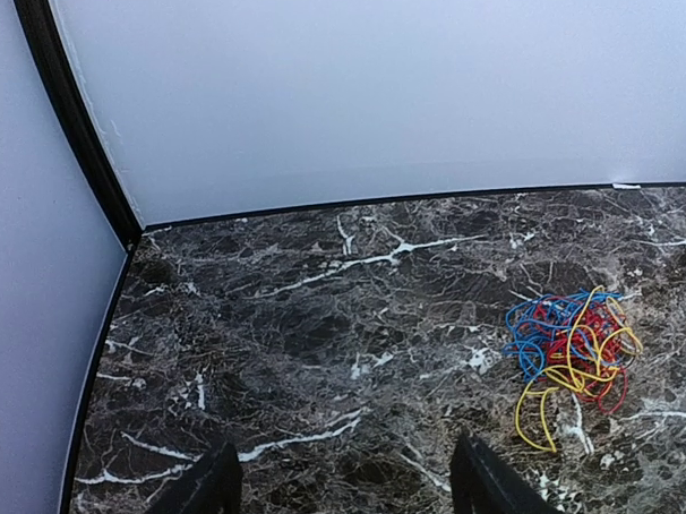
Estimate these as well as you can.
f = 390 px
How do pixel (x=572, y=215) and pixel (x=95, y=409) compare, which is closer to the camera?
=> Pretty sure it's pixel (x=95, y=409).
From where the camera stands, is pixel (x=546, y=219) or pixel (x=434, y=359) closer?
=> Pixel (x=434, y=359) is nearer the lens.
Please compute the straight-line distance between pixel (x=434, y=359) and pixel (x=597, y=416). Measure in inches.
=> 6.7 inches or so.
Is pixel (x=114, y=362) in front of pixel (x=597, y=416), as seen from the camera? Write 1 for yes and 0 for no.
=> 0
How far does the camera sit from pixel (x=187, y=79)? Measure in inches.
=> I'd estimate 15.7 inches.
